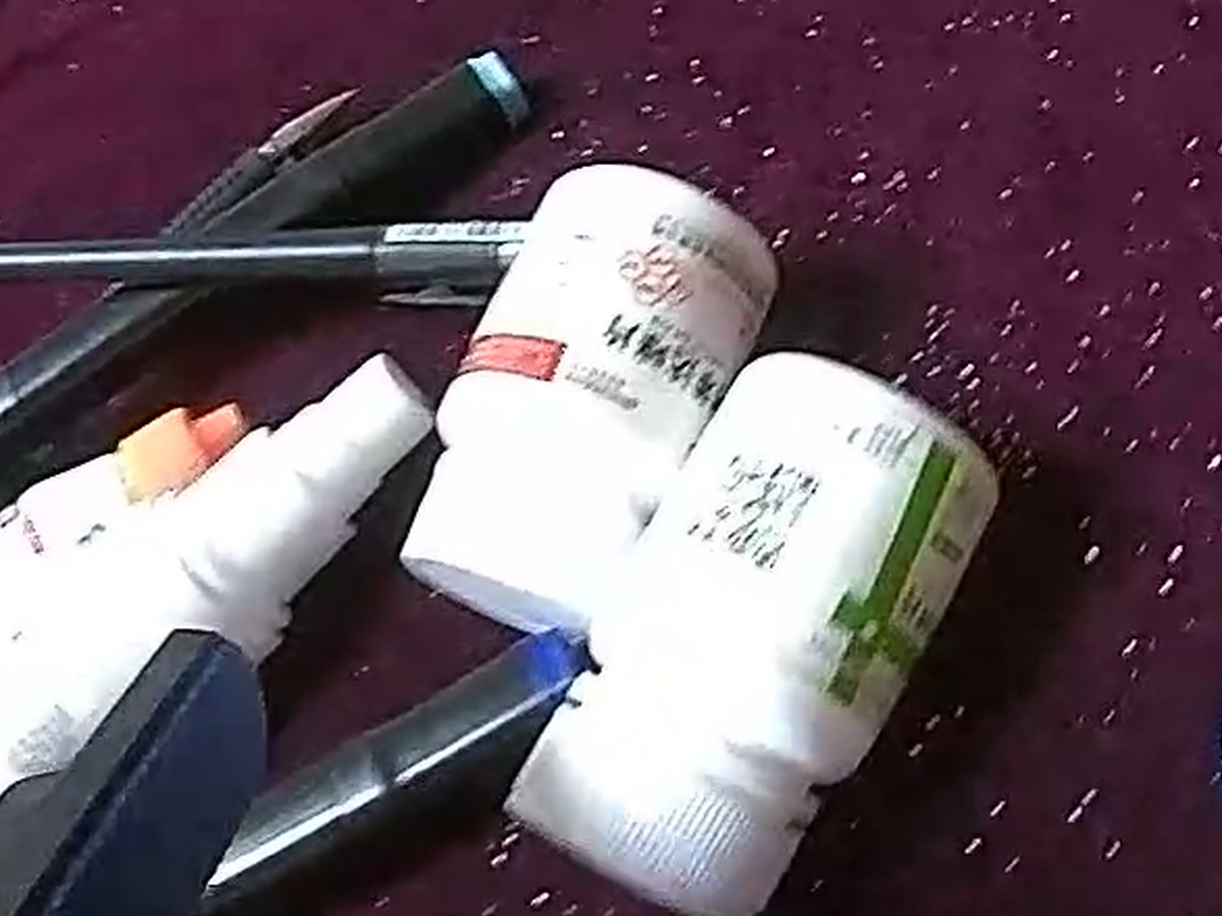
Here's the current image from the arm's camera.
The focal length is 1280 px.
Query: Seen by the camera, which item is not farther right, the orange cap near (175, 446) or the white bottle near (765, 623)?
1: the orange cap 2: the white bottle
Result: 1
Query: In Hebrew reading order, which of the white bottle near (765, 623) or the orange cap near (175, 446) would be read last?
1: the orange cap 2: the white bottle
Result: 1
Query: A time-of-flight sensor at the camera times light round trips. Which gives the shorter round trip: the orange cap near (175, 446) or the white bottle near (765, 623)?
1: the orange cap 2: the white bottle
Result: 2
